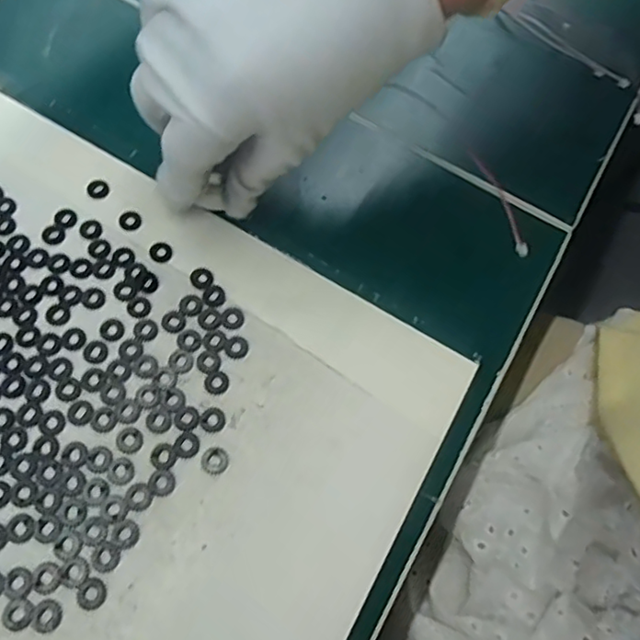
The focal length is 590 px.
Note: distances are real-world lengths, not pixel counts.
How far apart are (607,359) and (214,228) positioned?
269 mm

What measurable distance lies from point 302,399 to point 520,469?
174 mm

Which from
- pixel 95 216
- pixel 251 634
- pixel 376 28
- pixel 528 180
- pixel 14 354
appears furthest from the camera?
pixel 528 180

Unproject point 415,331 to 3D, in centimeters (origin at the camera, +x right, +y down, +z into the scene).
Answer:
(4.3, 0.5, 27.6)

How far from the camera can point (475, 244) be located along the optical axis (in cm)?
30.6

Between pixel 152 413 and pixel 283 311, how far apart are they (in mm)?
73

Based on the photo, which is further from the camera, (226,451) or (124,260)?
(124,260)

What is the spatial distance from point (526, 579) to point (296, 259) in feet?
0.775

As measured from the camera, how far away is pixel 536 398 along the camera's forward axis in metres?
0.396

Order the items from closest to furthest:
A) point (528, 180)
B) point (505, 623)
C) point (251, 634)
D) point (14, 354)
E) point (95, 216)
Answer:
point (251, 634) → point (14, 354) → point (95, 216) → point (528, 180) → point (505, 623)

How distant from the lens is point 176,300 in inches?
10.46

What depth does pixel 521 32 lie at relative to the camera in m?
0.351

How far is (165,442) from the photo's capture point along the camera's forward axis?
0.787 feet

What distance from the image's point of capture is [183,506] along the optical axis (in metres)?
0.231

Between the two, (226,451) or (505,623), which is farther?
(505,623)

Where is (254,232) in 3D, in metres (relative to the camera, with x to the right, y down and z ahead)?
(-0.032, -0.043, 0.286)

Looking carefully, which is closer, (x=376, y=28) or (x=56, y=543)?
(x=376, y=28)

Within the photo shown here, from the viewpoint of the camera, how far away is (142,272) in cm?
26.8

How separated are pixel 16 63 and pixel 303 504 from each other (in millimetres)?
278

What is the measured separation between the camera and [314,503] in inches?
9.42

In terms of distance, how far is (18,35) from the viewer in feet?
1.040

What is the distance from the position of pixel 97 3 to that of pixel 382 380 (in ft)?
0.905

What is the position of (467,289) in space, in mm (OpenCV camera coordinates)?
(73, -16, 298)
